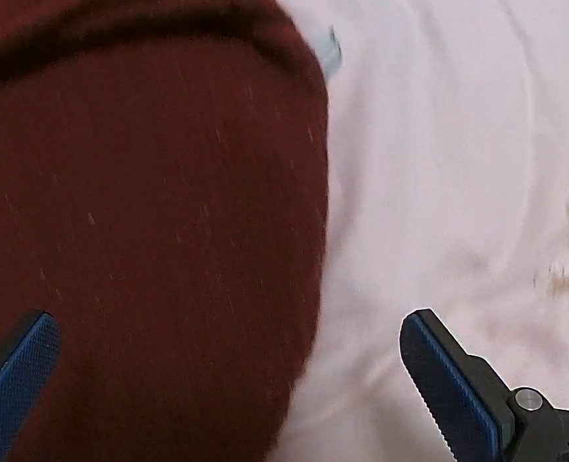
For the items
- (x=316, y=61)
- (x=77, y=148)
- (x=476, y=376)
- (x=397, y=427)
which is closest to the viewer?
(x=476, y=376)

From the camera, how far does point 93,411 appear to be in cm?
12.8

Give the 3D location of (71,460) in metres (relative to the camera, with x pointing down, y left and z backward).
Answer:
(0.088, 0.075, -0.120)

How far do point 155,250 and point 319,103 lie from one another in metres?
0.10

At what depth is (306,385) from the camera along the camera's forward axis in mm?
143

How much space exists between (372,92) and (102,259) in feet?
0.47

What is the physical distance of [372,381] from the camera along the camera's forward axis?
0.14 metres

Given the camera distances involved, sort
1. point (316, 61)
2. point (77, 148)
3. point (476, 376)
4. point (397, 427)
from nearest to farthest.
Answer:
1. point (476, 376)
2. point (397, 427)
3. point (77, 148)
4. point (316, 61)

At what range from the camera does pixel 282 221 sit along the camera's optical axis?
0.16 m

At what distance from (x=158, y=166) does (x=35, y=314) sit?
83 millimetres

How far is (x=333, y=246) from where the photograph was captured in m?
0.16

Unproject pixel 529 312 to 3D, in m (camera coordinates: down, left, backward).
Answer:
(0.038, -0.110, -0.158)

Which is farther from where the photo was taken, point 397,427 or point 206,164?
point 206,164

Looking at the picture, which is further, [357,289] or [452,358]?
[357,289]

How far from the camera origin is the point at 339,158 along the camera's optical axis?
0.18 m

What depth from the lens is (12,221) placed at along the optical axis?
0.15 meters

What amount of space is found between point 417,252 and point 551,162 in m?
0.10

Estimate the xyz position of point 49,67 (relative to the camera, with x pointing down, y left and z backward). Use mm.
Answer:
(-86, 123, -178)

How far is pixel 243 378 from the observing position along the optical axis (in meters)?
0.14

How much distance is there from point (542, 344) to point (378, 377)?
80 millimetres

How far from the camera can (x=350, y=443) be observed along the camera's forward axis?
136mm

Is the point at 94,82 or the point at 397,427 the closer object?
the point at 397,427

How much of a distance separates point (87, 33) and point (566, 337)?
284mm
